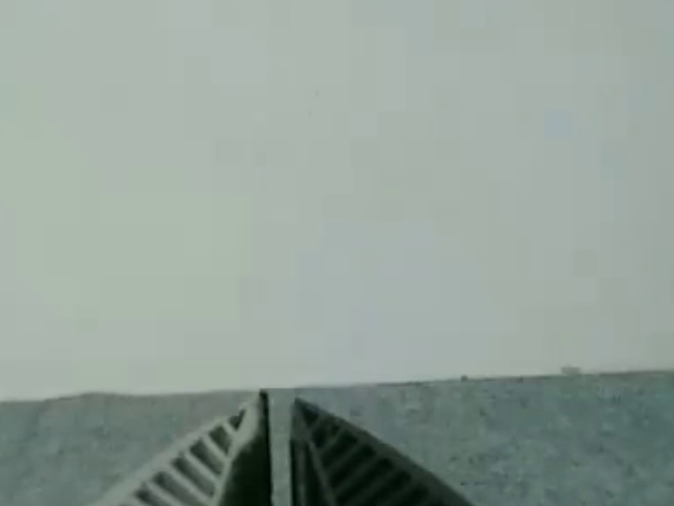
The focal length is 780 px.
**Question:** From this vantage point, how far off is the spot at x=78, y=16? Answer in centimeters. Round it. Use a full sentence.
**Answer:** In this image, the depth of the spot at x=78, y=16 is roughly 45cm.

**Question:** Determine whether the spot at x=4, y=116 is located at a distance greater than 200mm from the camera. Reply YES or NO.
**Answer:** YES

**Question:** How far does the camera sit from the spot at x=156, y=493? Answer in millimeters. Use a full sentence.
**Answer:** In this image, the depth of the spot at x=156, y=493 is roughly 99mm.

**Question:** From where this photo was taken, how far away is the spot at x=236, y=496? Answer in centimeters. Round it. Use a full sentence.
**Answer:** The spot at x=236, y=496 lies at roughly 10cm from the camera.

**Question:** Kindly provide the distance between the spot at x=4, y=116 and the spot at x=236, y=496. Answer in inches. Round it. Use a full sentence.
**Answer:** The direct distance between the spot at x=4, y=116 and the spot at x=236, y=496 works out to 17in.

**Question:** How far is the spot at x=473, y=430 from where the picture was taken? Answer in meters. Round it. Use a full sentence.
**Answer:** The distance between the lens and the spot at x=473, y=430 is 0.47m.

